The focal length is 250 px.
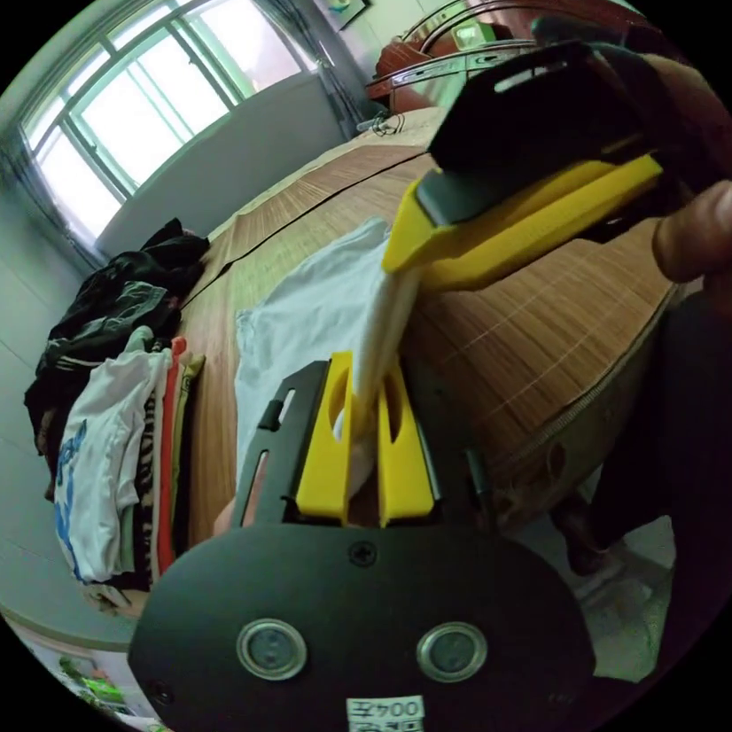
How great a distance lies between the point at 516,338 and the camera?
0.21m

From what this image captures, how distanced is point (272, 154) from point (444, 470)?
2538 millimetres

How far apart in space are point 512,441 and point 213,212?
2.57m

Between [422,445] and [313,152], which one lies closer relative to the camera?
[422,445]

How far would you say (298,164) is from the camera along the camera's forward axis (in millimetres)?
1737

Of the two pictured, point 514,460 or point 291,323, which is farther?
point 291,323

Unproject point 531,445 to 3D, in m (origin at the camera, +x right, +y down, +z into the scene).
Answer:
(0.131, 0.063, 0.168)

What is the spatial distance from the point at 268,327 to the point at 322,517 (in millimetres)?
343

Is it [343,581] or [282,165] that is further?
[282,165]

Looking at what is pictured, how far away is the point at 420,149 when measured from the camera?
2.123ft

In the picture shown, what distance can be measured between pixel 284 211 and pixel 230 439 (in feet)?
2.64

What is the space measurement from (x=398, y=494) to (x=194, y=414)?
42.6cm

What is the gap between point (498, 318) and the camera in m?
0.23

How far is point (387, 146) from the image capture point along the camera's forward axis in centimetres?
81.3

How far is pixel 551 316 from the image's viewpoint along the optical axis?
8.09 inches

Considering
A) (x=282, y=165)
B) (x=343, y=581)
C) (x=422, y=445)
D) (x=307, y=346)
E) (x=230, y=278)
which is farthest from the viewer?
(x=282, y=165)

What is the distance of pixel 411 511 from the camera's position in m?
0.06

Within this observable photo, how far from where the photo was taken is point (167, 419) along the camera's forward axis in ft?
1.01

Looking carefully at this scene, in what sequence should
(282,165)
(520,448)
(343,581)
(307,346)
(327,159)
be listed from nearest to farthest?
1. (343,581)
2. (520,448)
3. (307,346)
4. (327,159)
5. (282,165)

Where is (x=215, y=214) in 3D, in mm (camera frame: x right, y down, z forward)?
(-1344, -1351, 1739)

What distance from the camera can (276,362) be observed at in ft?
1.02

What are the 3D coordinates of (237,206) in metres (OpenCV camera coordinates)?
(-1.146, -1.424, 1.781)

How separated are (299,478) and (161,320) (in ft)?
2.52
